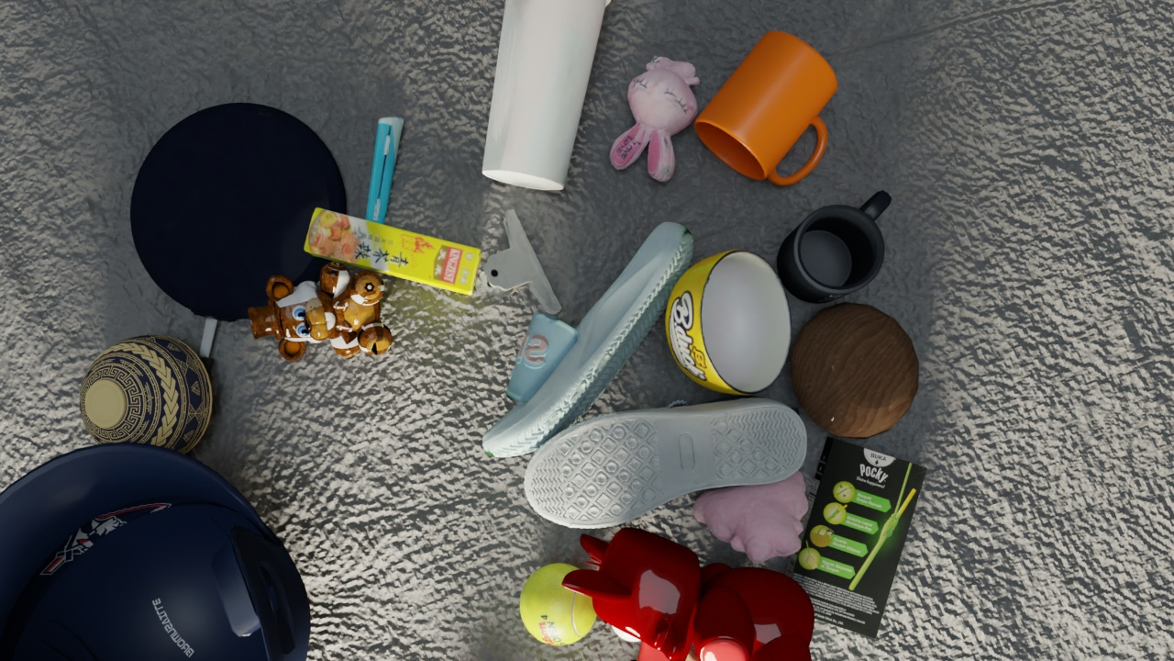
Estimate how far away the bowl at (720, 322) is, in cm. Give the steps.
Opposite edges: (729, 250), (729, 394)
True span across the line of sight: about 11.9 cm
Apparent span = 394 - 250 = 144 px
Focal length: about 840 px
Depth = focal length * true span / apparent span = 840 * 11.9 / 144 = 69.4 cm
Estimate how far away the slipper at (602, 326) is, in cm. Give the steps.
Opposite edges: (688, 229), (503, 458)
True span across the line of sight: about 24.4 cm
Apparent span = sqrt((688 - 503)^2 + (458 - 229)^2) = 294 px
Depth = focal length * true span / apparent span = 840 * 24.4 / 294 = 69.7 cm
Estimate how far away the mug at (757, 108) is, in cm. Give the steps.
Opposite edges: (823, 57), (733, 169)
True span across the line of sight: about 12.3 cm
Apparent span = sqrt((823 - 733)^2 + (169 - 57)^2) = 144 px
Depth = focal length * true span / apparent span = 840 * 12.3 / 144 = 71.8 cm
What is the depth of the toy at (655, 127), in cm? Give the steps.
Opposite edges: (687, 62), (654, 180)
True span across the line of sight: about 10.7 cm
Apparent span = sqrt((687 - 654)^2 + (180 - 62)^2) = 123 px
Depth = focal length * true span / apparent span = 840 * 10.7 / 123 = 73.1 cm
